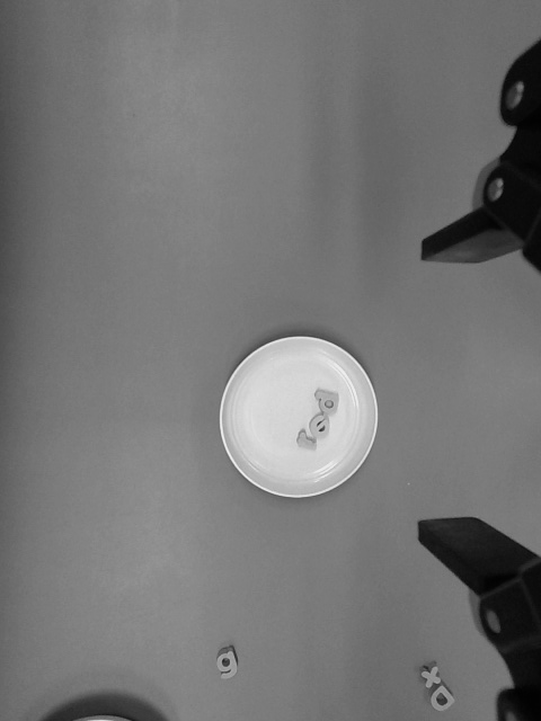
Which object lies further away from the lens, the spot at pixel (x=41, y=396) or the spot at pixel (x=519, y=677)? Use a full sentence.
Of the spot at pixel (x=41, y=396) and the spot at pixel (x=519, y=677), the more distant from the viewpoint is the spot at pixel (x=41, y=396).
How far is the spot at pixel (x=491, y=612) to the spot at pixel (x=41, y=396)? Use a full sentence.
From the spot at pixel (x=491, y=612) to the spot at pixel (x=41, y=396) it is 53.1cm.
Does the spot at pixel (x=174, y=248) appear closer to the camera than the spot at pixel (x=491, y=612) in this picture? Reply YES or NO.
NO.
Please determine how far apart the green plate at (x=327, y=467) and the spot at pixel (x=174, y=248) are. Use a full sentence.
A straight line from the green plate at (x=327, y=467) to the spot at pixel (x=174, y=248) would be 33.7cm long.
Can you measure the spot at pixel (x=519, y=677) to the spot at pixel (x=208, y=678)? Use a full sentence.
distance from the spot at pixel (x=519, y=677) to the spot at pixel (x=208, y=678) is roughly 58.0cm
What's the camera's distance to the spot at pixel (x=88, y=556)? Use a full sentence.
In this image, the depth of the spot at pixel (x=88, y=556) is roughly 53.1cm.
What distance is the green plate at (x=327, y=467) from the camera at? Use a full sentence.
Relative to the camera, the green plate at (x=327, y=467) sits at a depth of 56.0cm.
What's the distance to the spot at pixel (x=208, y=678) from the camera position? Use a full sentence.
By my estimate, the spot at pixel (x=208, y=678) is 55.4cm from the camera.
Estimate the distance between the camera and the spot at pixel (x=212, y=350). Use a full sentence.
Looking through the camera, the spot at pixel (x=212, y=350) is about 54.8cm away.
